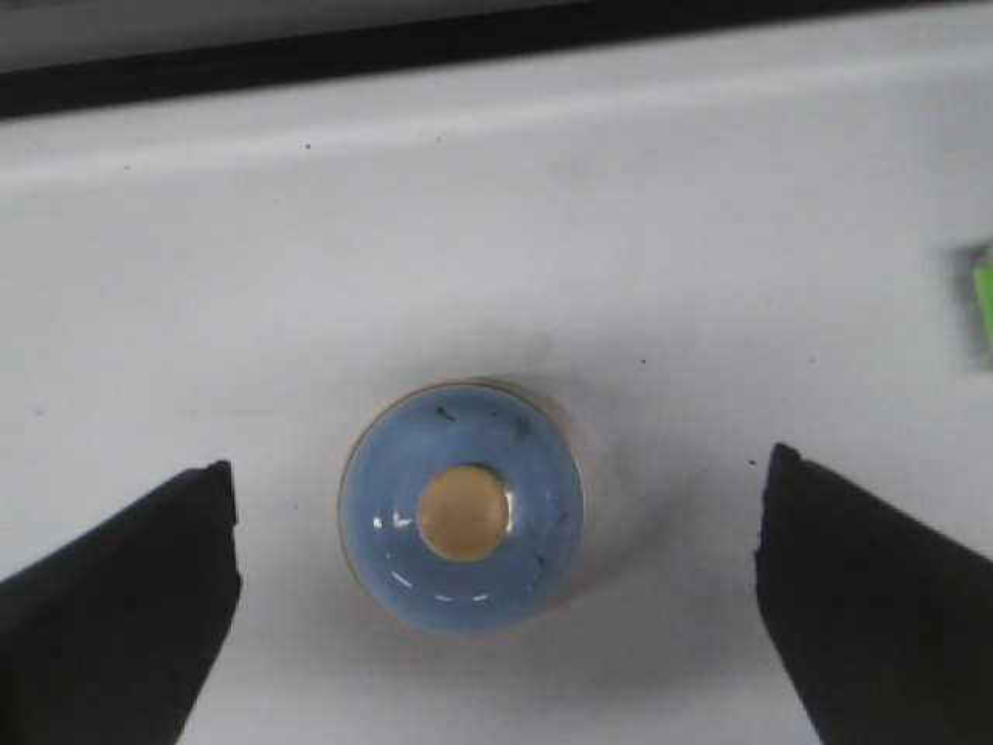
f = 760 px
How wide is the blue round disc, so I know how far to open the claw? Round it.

6 cm

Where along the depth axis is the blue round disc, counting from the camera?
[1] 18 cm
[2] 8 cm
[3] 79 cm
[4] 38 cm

[1] 18 cm

